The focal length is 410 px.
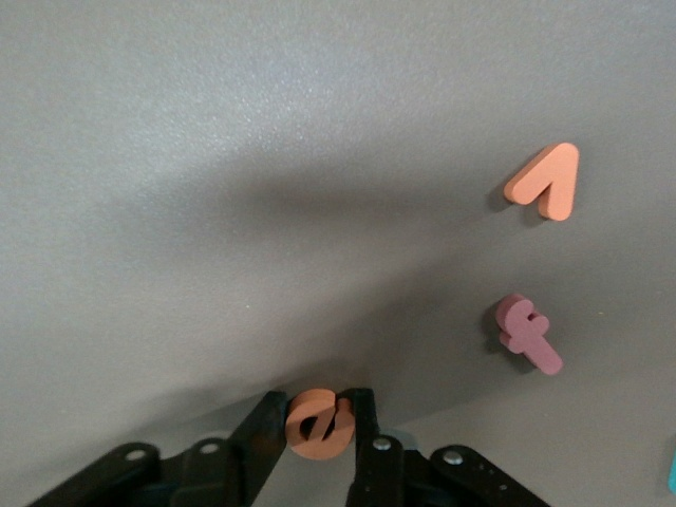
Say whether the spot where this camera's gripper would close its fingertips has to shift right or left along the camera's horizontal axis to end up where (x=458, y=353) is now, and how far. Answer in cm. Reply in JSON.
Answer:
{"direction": "right", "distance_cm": 5.5}

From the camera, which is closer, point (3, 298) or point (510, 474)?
point (3, 298)

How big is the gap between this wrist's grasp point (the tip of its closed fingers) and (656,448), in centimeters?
14.4

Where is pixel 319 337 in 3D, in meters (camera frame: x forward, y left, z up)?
(0.149, 0.008, -0.029)

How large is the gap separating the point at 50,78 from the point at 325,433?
0.487 feet

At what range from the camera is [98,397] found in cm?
14.8

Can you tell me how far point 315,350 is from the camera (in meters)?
0.15

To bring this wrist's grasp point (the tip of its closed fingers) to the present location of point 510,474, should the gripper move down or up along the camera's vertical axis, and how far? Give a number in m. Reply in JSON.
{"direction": "down", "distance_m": 0.028}

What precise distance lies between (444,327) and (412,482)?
0.192ft

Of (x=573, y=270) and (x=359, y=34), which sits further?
(x=573, y=270)

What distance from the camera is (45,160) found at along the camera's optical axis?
129 millimetres

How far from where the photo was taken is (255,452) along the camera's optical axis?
122mm

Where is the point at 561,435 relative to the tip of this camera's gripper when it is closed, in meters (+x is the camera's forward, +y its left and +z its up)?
(0.001, -0.100, -0.010)

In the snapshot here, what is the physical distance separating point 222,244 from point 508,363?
11.5 centimetres

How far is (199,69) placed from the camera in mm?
126

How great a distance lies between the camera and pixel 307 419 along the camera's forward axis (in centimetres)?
15.1

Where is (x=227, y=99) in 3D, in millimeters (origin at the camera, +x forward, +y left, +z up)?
(129, 36, 50)

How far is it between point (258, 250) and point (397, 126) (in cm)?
6.2

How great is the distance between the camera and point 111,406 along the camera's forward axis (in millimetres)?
149

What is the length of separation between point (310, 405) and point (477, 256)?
0.08 m

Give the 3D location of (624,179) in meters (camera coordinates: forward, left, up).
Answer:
(0.144, -0.100, 0.028)

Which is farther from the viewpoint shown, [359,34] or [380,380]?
[380,380]

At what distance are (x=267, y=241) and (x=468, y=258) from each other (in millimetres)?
71

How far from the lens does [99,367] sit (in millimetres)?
145

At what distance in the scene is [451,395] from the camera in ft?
0.52
